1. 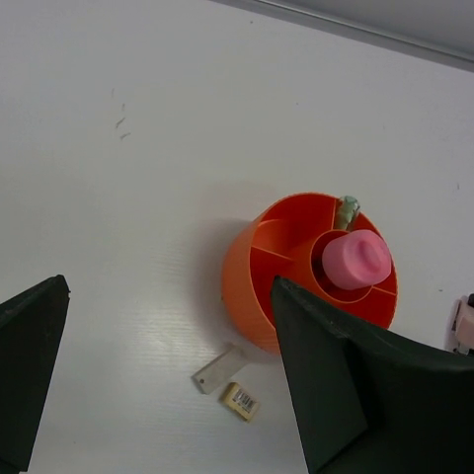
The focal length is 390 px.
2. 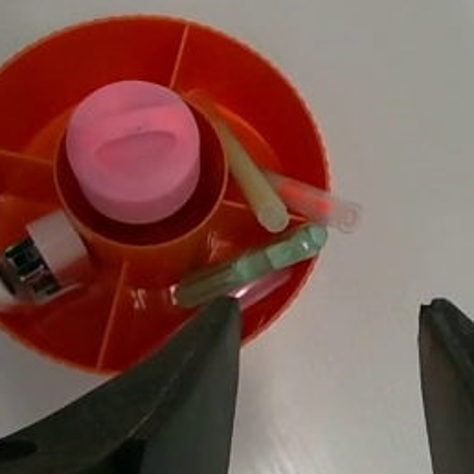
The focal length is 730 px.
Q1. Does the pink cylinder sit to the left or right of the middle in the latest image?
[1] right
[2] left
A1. 2

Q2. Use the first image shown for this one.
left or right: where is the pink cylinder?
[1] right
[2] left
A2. 1

